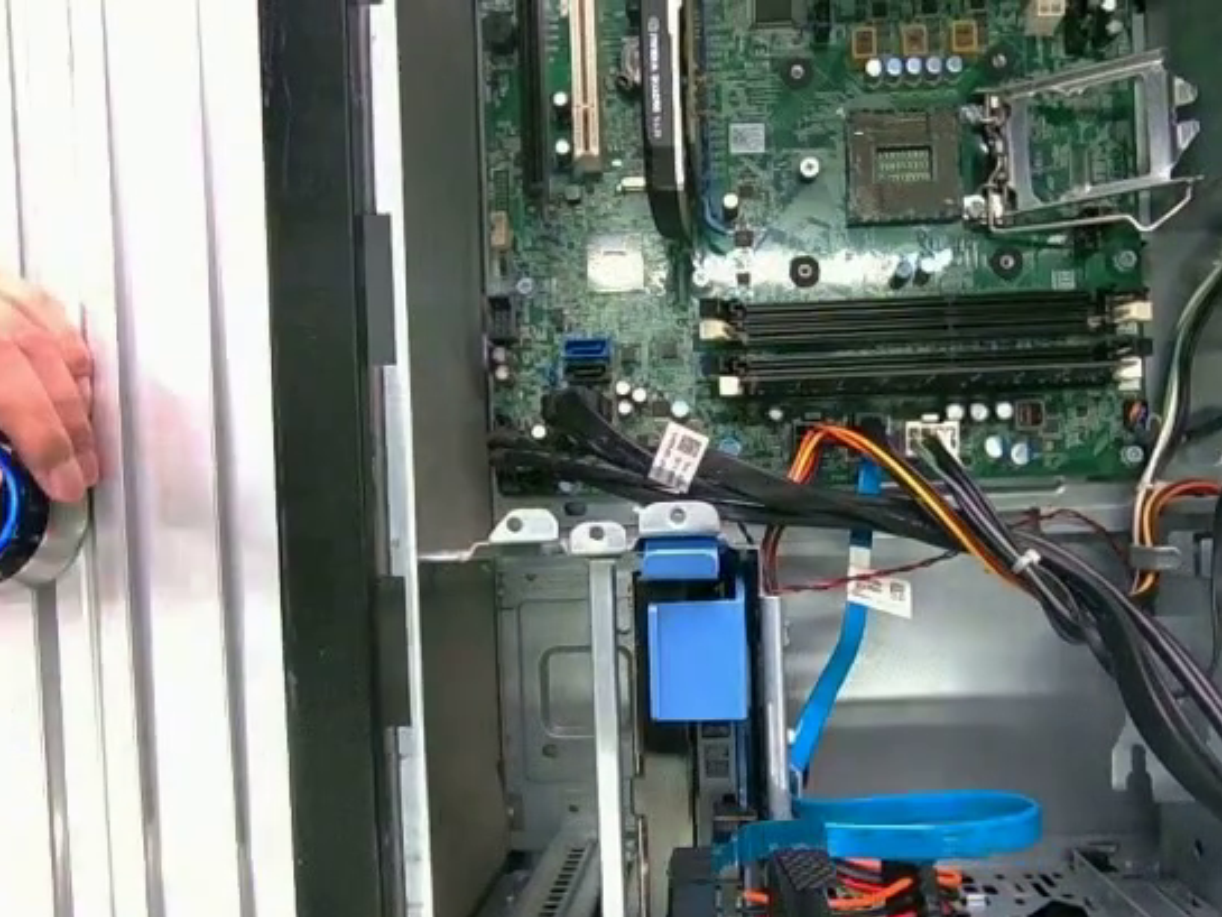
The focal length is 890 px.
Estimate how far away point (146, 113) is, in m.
0.362
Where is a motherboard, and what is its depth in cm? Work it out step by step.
Location: (745, 247)
Edges: (487, 239), (1140, 239)
Size in the image = 1140 - 487 = 653 px
Real size: about 24.3 cm
Distance = focal length * real size / size in the image = 890 * 24.3 / 653 = 33.1 cm
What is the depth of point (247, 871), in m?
0.365
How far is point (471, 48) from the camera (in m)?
0.330
